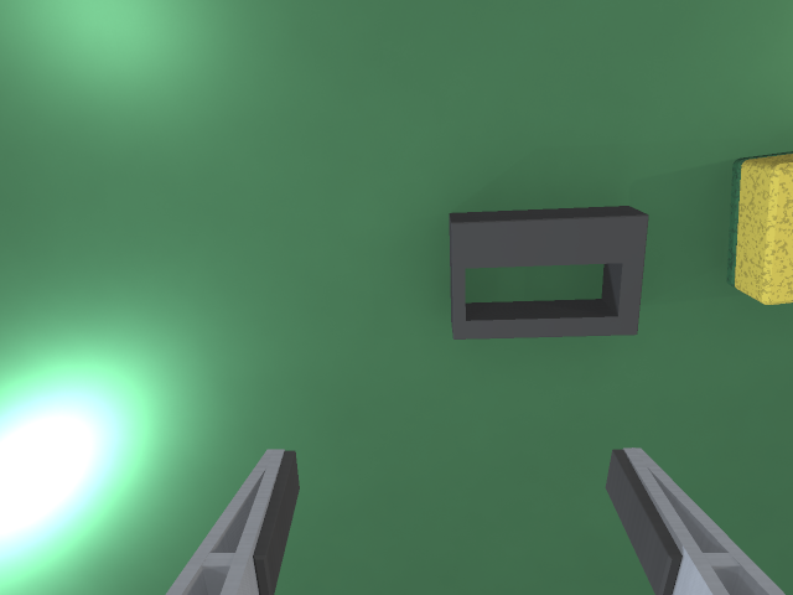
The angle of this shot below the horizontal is 71°.
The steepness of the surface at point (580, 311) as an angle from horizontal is 89°.
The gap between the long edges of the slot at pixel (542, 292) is 2.4 cm.
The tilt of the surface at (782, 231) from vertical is 90°.
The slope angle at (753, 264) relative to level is 90°.
